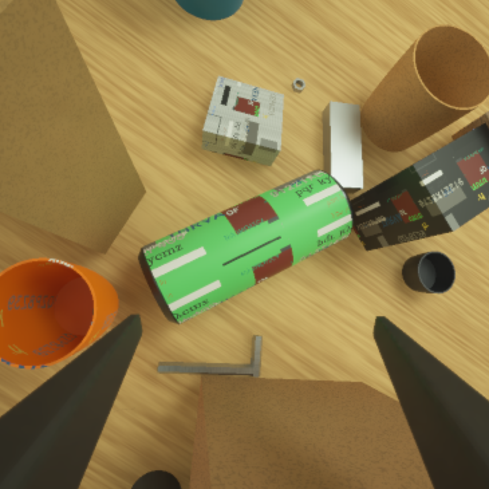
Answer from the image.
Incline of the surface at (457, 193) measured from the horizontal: 0°
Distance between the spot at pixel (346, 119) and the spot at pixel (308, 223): 11.0 cm
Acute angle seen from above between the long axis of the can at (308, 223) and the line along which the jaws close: 27°
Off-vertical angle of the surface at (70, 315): 90°
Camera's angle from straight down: 12°
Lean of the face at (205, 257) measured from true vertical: 86°
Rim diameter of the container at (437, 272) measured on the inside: 3.0 cm
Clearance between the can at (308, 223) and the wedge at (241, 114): 2.2 cm
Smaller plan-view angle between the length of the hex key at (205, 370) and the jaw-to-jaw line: 3°
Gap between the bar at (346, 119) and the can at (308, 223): 1.2 cm
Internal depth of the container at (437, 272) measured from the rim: 1.8 cm
